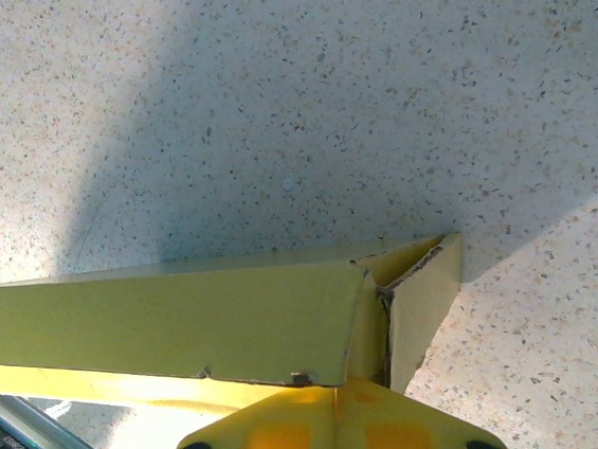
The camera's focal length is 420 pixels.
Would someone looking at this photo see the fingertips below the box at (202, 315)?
yes
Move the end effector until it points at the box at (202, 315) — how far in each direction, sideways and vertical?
0.034m left, 0.009m up
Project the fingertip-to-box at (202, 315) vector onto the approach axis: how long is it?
0.018m
